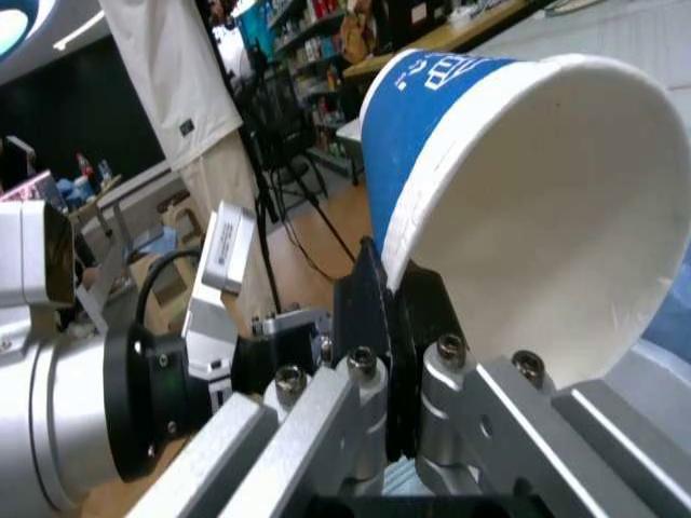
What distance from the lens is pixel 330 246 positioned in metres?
2.23

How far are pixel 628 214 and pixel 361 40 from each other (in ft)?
7.26

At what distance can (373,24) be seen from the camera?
2.12m

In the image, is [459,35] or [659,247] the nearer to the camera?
[659,247]

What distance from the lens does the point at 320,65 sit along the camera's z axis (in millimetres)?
3178

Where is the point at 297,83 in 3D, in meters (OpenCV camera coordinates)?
(-0.488, -1.401, 3.719)

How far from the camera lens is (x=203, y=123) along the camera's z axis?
1.13 m

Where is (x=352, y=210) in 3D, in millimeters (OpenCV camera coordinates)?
(66, -260, 2518)

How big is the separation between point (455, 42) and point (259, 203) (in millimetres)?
911

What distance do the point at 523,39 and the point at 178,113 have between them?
0.99 meters

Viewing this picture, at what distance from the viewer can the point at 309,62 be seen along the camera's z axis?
329.0 cm

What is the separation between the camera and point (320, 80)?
130.72 inches

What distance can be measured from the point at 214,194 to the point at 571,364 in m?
1.20

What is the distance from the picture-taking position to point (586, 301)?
0.16m

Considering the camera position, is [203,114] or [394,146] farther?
[203,114]

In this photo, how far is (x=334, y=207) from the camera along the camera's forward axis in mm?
2706

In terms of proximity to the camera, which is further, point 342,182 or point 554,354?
point 342,182
